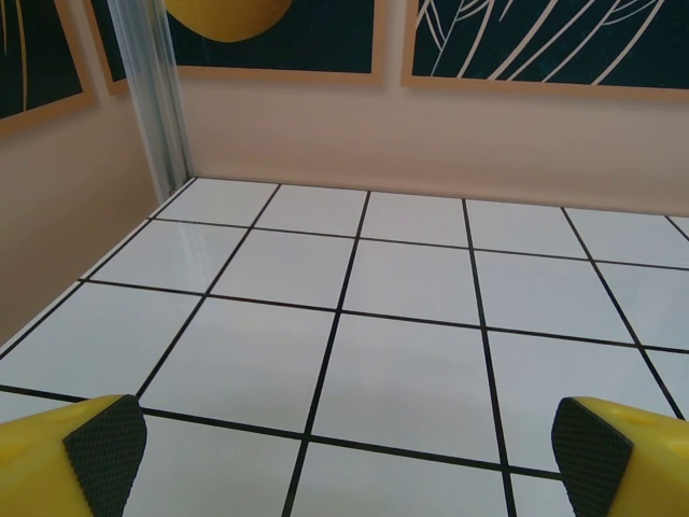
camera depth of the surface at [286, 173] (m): 0.504
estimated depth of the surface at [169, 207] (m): 0.430
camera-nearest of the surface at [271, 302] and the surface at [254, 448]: surface at [254, 448]
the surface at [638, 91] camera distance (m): 0.401
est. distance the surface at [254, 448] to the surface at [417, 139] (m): 0.356
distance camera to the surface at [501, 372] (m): 0.257
